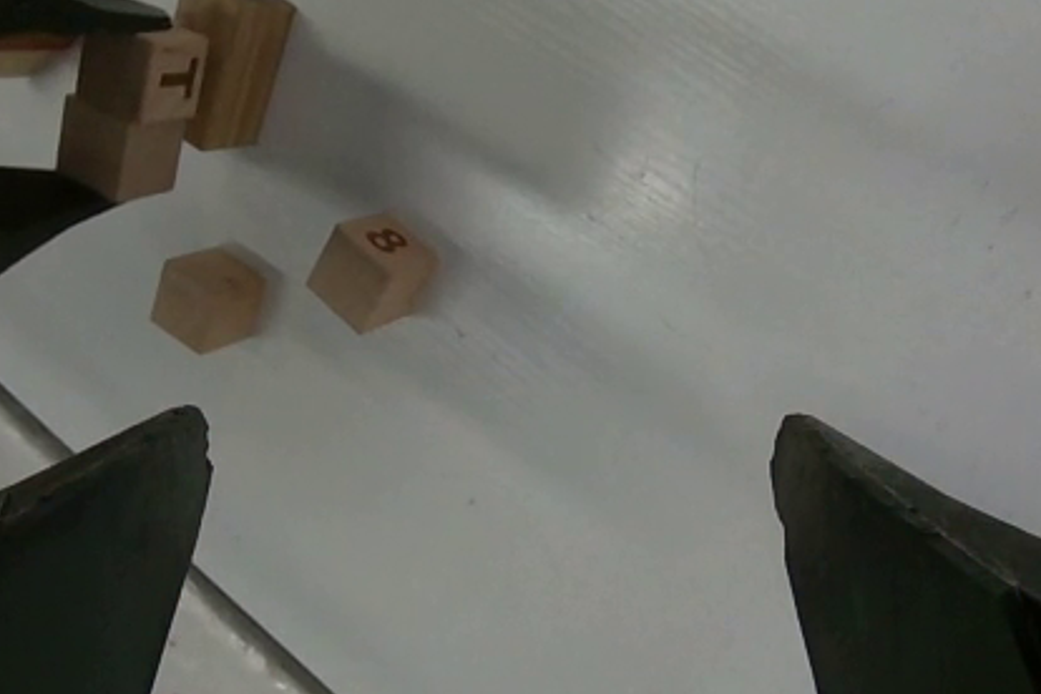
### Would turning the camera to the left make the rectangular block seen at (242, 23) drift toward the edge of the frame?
no

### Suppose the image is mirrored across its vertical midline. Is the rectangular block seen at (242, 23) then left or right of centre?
right

